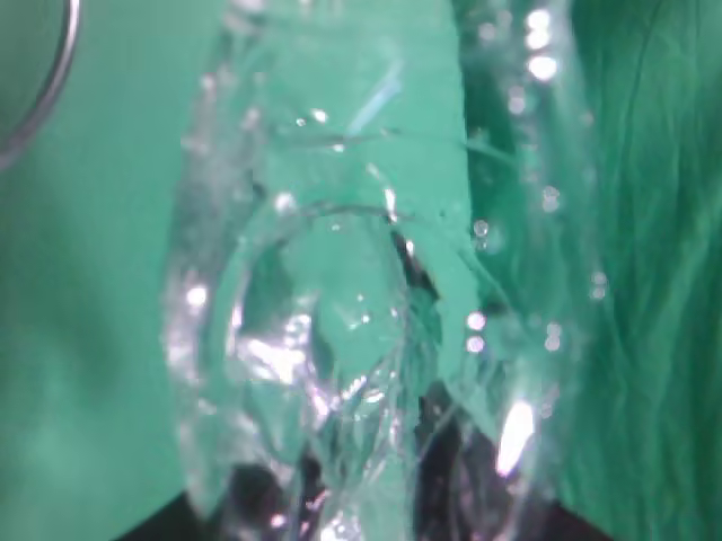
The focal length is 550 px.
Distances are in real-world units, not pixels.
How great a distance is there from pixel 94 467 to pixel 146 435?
0.058 ft

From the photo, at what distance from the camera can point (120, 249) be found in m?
0.187

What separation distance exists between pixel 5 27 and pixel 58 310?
0.088m

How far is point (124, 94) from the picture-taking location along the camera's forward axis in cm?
20.0

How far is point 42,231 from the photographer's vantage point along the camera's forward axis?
0.169 meters

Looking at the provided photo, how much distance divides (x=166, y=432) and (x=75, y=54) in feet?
0.426

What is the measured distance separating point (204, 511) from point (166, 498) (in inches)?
4.97

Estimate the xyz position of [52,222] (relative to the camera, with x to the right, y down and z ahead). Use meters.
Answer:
(-0.096, -0.009, 0.172)

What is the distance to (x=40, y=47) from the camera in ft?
0.581

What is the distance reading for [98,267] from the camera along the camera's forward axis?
0.592ft

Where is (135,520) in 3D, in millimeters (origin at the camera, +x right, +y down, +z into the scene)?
(-70, 83, 171)

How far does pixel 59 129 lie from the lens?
178mm

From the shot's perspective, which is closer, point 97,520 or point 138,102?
point 97,520

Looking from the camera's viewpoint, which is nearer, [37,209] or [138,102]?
[37,209]

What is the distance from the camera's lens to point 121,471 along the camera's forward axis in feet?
0.564

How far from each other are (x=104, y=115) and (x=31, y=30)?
1.26 inches

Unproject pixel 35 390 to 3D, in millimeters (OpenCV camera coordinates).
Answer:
(-93, 40, 159)

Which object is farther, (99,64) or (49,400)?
(99,64)

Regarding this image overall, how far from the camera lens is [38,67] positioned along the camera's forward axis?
0.176 meters

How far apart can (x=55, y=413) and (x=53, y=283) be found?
0.038 m

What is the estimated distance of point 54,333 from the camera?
0.545ft
